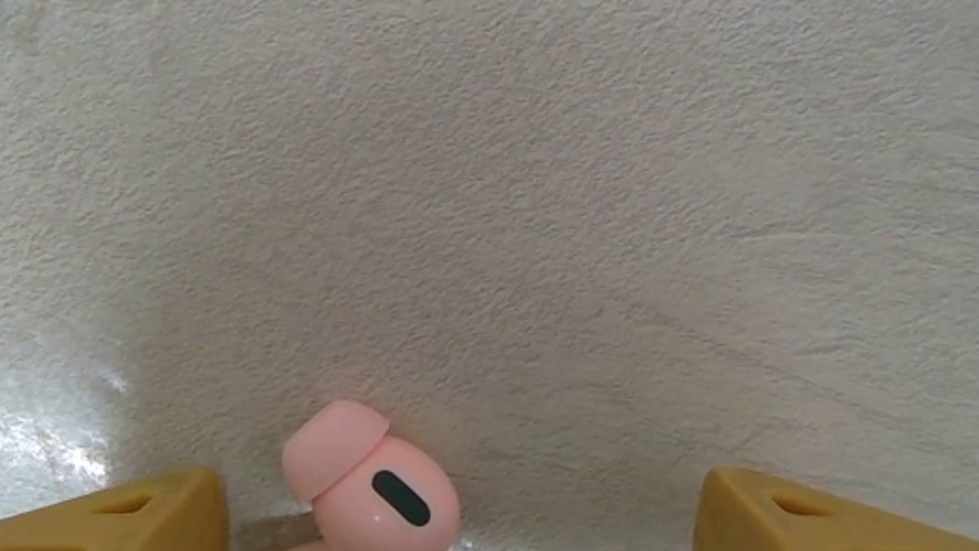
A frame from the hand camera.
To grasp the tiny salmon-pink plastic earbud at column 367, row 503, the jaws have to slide left.
